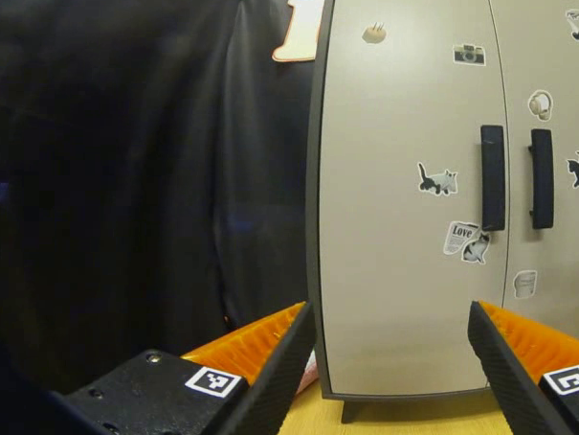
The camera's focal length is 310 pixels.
A string stretched from the spot at (x=451, y=295) to the spot at (x=187, y=119) would measure 759 millimetres.
A string stretched from the spot at (x=279, y=123) to the spot at (x=384, y=345) would measure 695 millimetres.
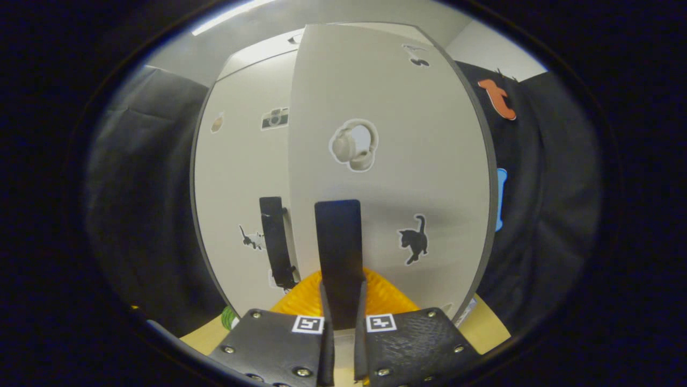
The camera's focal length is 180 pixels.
A string stretched from the spot at (x=386, y=154) to the spot at (x=249, y=107) would measure 217 millimetres.
A string stretched from the spot at (x=416, y=133) to the spot at (x=308, y=121) would measure 107 millimetres.
